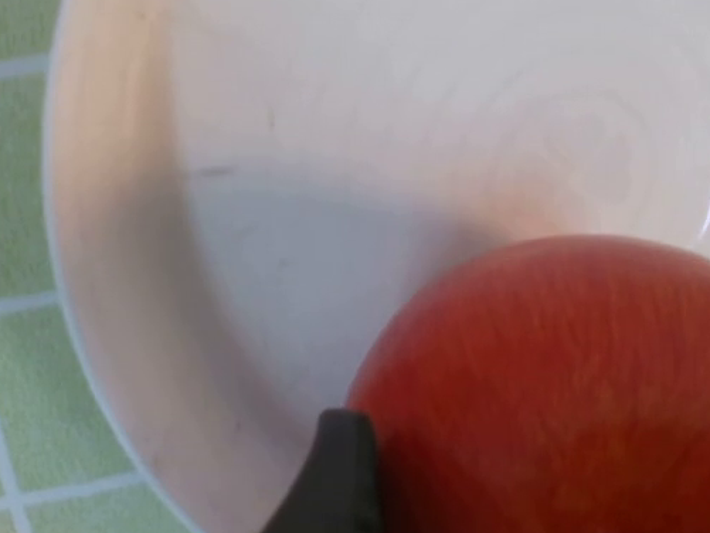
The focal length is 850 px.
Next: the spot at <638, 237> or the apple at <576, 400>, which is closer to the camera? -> the apple at <576, 400>
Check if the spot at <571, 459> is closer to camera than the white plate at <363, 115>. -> yes
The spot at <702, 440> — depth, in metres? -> approx. 0.092 metres
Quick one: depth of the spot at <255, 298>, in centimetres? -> approx. 15.9 centimetres
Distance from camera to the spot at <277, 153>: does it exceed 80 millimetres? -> yes
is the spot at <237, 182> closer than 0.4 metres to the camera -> yes
